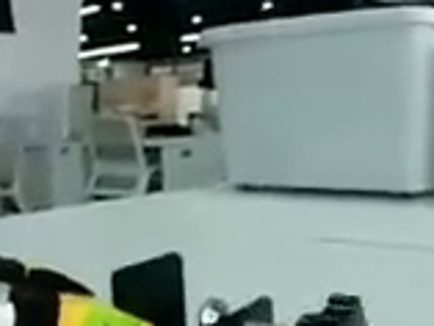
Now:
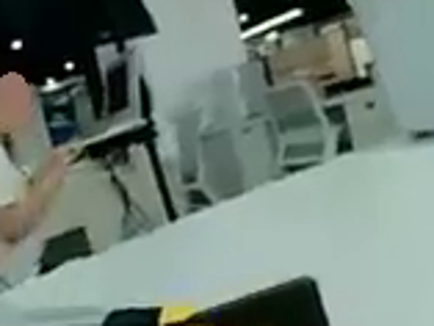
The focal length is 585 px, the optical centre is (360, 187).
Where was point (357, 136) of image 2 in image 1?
[170, 180]
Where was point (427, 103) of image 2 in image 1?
[257, 160]
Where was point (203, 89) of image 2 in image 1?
[34, 99]
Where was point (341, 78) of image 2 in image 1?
[162, 122]
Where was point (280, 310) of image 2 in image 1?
moved
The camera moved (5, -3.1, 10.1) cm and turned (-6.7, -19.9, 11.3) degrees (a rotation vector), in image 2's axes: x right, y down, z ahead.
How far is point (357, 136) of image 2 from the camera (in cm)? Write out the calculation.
In image 1: (170, 180)
Lens distortion: too large to triangulate
Estimated depth ≈ 315.5 cm
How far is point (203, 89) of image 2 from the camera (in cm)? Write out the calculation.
In image 1: (34, 99)
Lens distortion: too large to triangulate
Estimated depth ≈ 415.1 cm
